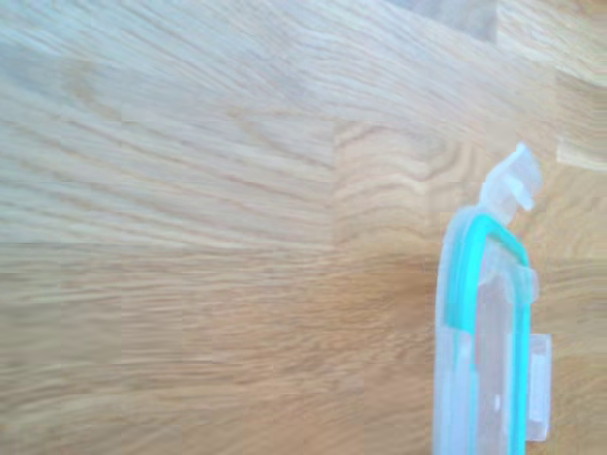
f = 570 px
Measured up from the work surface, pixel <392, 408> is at 0.0 centimeters.
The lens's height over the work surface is 16.0 centimeters.
